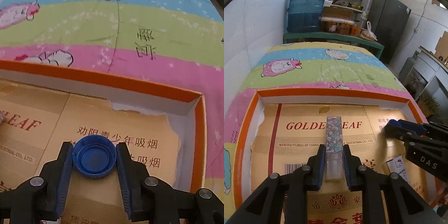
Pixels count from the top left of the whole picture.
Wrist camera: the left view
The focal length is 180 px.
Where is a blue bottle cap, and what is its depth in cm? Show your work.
Location: (94, 159)
Endpoints: (94, 134), (94, 178)
Size in pixels = 178 - 134 = 44 px
Real size ≈ 3.1 cm
Depth = focal length * real size / size in pixels = 180 * 3.1 / 44 = 12.7 cm
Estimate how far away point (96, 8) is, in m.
0.263
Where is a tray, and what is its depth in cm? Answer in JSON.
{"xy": [197, 134], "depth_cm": 11.0}
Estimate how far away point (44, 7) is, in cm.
28.9
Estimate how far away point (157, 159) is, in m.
0.124
